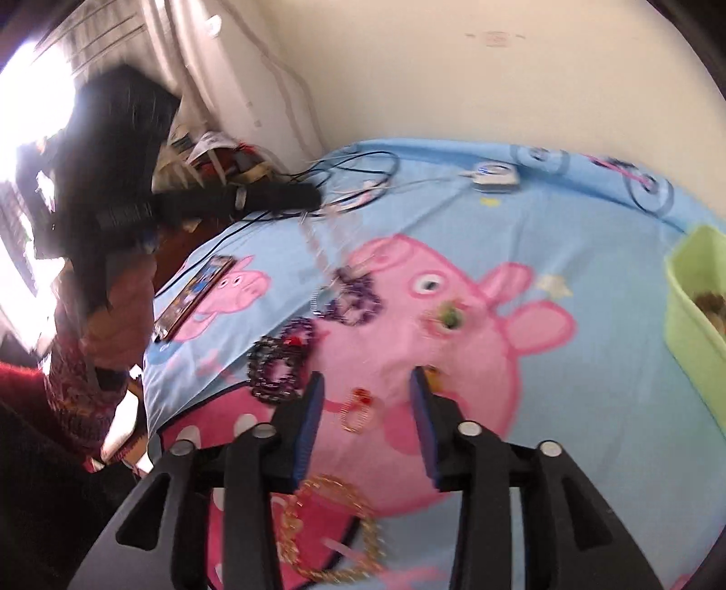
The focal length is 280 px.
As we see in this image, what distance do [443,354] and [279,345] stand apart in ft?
0.444

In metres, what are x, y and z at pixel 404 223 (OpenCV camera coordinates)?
(0.044, -0.098, 0.305)

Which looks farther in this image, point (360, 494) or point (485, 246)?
point (485, 246)

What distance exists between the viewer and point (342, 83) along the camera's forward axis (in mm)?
464

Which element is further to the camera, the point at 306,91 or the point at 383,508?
the point at 306,91

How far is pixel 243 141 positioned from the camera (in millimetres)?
685

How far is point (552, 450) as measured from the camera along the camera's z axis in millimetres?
61

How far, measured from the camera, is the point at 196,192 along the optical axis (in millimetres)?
87

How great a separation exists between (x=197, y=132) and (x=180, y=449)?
1.187 m

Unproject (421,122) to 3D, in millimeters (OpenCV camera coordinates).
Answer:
(103, -341, 420)

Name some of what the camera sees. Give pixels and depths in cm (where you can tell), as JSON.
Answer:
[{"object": "thin clear-bead chain", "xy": [318, 248]}, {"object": "phone", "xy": [195, 291], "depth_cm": 36.6}, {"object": "small gold ring", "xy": [356, 415]}, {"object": "gold chain", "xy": [331, 531]}]

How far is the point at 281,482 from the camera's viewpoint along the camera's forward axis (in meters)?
0.062

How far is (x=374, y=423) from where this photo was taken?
15.8cm

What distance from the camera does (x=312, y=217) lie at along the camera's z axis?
0.402 meters

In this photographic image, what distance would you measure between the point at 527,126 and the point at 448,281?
0.291m

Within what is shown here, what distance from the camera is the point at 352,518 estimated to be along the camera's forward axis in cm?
12.0

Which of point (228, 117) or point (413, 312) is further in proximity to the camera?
point (228, 117)

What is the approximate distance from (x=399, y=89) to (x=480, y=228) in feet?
1.159
